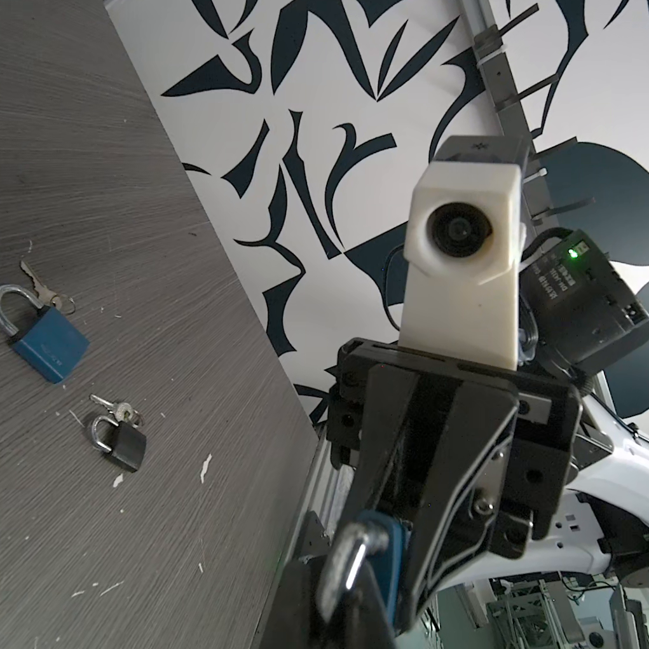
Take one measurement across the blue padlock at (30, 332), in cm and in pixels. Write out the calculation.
Actual span ≈ 4.1 cm
Opposite edges: (14, 349), (55, 308)
Span in pixels = √((55 − 14)² + (349 − 308)²) = 58 px
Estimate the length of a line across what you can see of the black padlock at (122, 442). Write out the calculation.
Actual span ≈ 4.9 cm
Opposite edges: (91, 420), (143, 456)
Span in pixels = √((143 − 91)² + (456 − 420)²) = 63 px
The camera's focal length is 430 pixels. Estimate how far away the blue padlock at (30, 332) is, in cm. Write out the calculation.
Distance = focal length × actual span ÷ span in pixels = 430 × 4.1 ÷ 58 = 30.4 cm
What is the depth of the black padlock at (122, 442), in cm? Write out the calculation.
Distance = focal length × actual span ÷ span in pixels = 430 × 4.9 ÷ 63 = 33.4 cm
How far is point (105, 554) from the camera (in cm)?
31.3
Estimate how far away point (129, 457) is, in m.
0.348
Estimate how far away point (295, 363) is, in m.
0.778
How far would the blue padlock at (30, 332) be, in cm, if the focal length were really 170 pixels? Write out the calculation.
Distance = focal length × actual span ÷ span in pixels = 170 × 4.1 ÷ 58 = 12.0 cm
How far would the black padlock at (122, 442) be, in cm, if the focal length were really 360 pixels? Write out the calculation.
Distance = focal length × actual span ÷ span in pixels = 360 × 4.9 ÷ 63 = 28.0 cm
